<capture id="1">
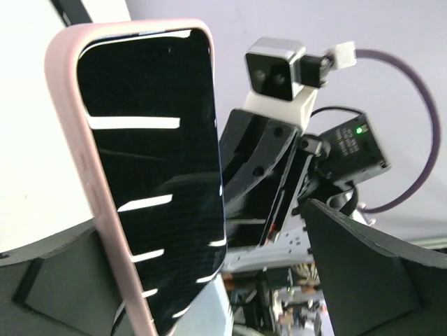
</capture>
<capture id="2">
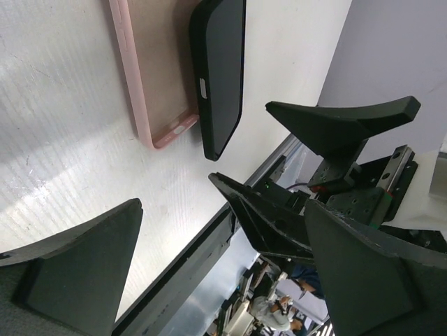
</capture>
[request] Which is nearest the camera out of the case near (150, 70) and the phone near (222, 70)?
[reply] case
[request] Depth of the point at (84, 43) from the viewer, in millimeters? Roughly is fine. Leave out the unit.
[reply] 130
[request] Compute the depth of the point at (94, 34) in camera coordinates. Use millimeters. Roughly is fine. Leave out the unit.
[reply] 131
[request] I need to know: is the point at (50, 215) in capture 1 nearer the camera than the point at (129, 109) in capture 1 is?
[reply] no
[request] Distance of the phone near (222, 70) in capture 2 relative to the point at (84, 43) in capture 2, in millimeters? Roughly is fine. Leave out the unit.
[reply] 116
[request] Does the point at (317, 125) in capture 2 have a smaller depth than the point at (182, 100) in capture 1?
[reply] no
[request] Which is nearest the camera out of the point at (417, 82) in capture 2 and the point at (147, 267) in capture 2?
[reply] point at (147, 267) in capture 2
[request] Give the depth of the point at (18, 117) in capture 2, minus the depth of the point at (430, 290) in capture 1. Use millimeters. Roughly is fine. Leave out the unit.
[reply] 62
